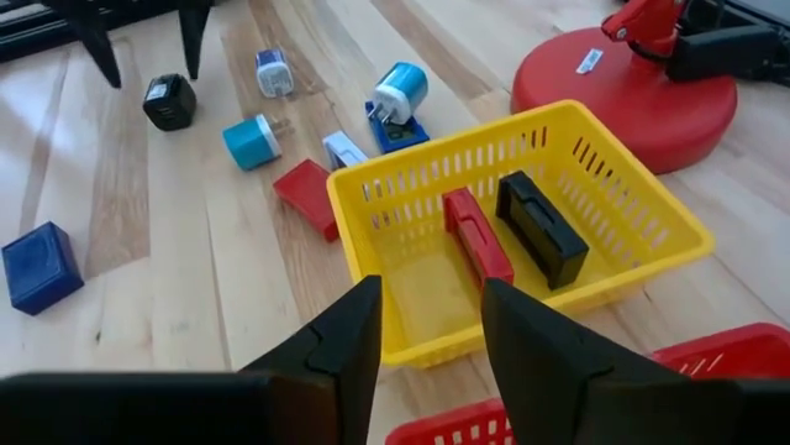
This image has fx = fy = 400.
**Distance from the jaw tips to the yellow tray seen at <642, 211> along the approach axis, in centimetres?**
About 9.4 centimetres.

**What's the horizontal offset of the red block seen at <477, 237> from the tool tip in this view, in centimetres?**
Right: 3.2 centimetres.

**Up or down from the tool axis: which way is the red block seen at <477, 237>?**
Down.

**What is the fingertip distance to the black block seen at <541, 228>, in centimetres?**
About 12.3 centimetres.

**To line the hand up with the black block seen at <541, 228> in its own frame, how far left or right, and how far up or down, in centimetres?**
Right: 6.6 centimetres; down: 2.0 centimetres.

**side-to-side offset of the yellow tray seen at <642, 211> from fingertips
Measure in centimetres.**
Right: 11.3 centimetres.

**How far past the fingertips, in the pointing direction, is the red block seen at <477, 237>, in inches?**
About 3.9 inches.

